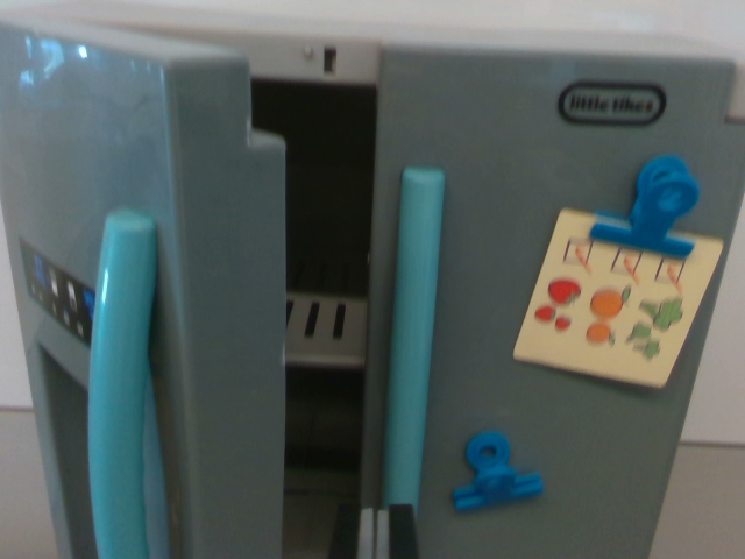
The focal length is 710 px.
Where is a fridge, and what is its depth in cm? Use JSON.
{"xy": [281, 220], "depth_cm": 26.8}
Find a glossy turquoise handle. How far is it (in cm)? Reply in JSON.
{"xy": [120, 389], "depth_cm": 24.5}
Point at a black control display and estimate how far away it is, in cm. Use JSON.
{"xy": [61, 294], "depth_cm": 30.6}
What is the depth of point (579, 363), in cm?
36.4
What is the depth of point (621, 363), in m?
0.364
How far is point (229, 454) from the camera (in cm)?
27.2
